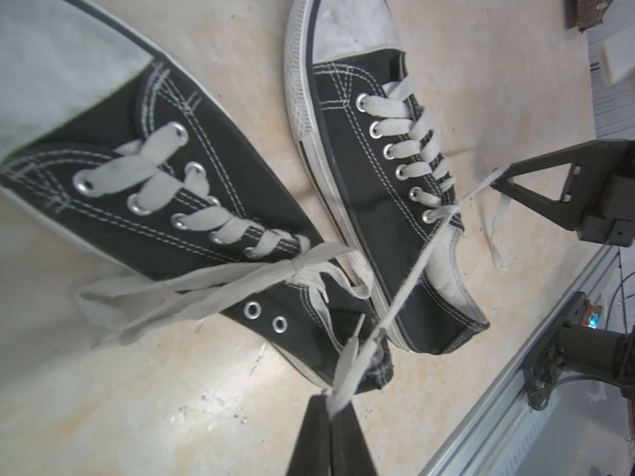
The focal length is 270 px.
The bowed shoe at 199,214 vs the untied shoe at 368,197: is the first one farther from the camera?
No.

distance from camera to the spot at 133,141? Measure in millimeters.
106

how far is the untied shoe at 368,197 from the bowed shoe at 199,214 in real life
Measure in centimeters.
10.4

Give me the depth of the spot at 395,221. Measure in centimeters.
18.6

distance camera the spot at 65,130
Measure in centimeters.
9.7

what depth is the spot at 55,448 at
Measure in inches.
4.7

